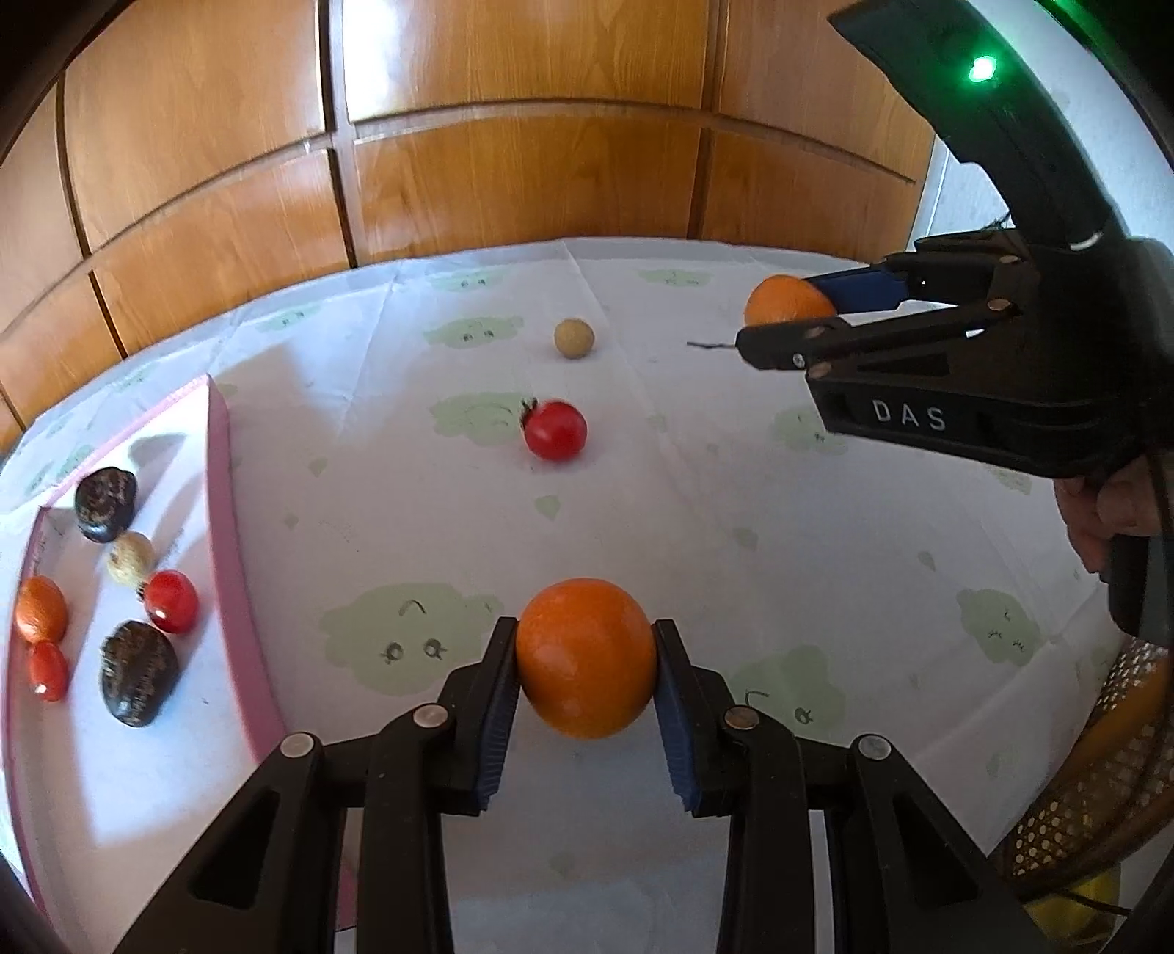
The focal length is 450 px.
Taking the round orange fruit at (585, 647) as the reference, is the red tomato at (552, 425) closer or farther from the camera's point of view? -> farther
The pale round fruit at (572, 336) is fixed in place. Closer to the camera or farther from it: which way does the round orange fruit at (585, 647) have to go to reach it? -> farther
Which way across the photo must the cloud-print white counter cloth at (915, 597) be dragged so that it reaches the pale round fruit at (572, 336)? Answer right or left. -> left
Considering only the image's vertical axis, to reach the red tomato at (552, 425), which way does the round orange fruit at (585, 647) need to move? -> up
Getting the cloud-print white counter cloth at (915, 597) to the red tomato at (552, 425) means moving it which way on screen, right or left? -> left
